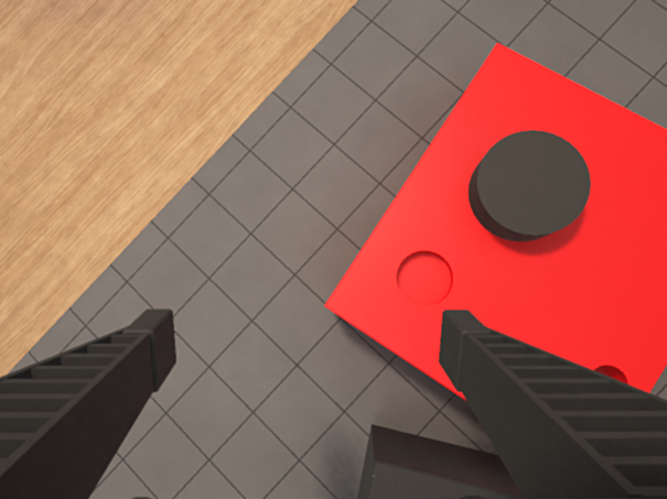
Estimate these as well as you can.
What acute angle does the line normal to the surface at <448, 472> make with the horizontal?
Around 0°

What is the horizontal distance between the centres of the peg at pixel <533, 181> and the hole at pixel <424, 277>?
Around 7 centimetres

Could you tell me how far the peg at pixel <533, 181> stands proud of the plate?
Around 2 centimetres

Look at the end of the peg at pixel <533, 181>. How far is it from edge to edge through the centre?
Around 5 centimetres

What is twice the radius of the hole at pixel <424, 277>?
Around 3 centimetres

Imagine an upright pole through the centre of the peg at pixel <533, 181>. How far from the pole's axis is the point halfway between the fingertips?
Around 12 centimetres

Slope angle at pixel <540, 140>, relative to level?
Around 0°

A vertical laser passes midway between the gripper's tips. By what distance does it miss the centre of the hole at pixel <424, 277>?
Around 5 centimetres

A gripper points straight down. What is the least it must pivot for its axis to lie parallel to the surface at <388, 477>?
Around 90°

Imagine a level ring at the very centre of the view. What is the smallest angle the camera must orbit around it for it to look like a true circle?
Around 10°

